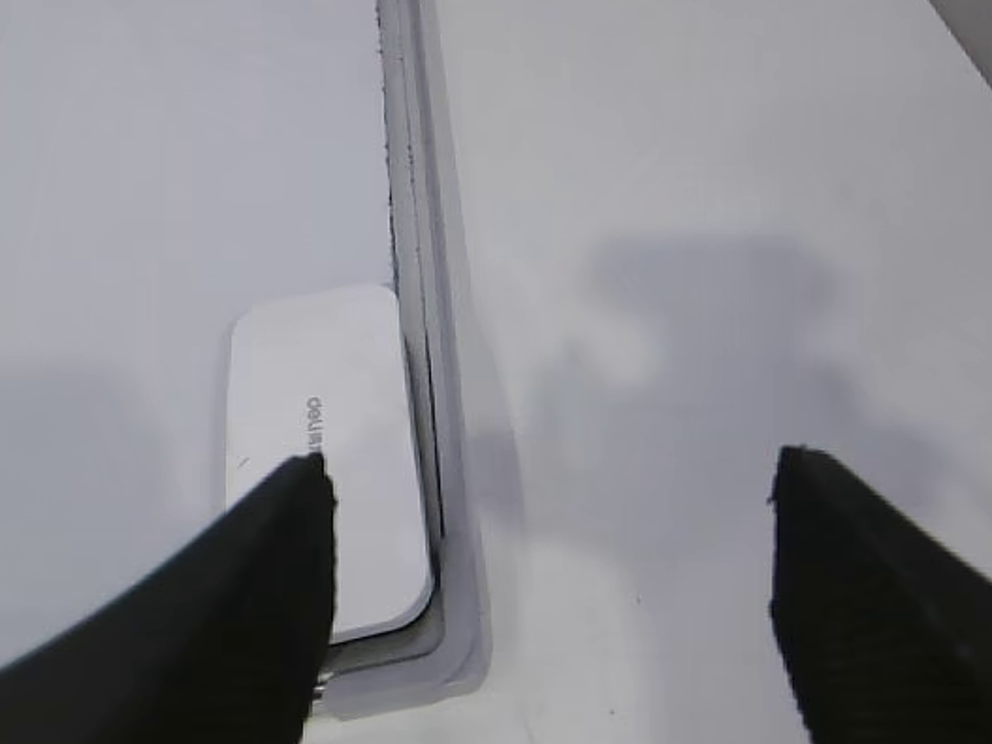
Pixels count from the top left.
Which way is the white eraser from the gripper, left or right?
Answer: Left
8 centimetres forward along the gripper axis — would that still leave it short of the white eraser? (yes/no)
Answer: Yes
